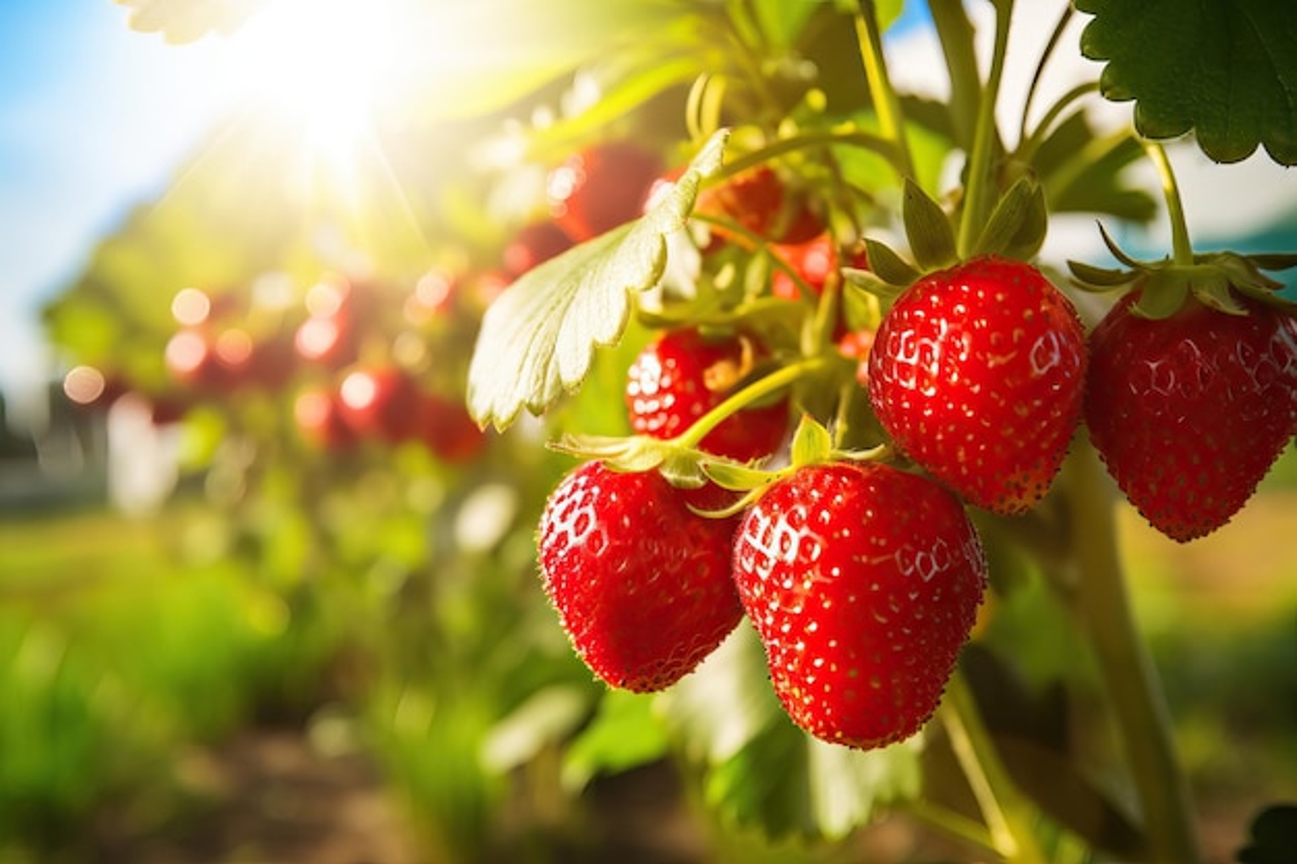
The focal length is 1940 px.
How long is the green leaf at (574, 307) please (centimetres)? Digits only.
5.5

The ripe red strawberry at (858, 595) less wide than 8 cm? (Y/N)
Y

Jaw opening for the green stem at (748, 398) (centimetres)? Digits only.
0.2

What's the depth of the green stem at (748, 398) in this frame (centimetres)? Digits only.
28.2

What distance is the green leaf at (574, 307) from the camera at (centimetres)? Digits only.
27.8

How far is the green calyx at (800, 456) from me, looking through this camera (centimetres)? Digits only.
27.4

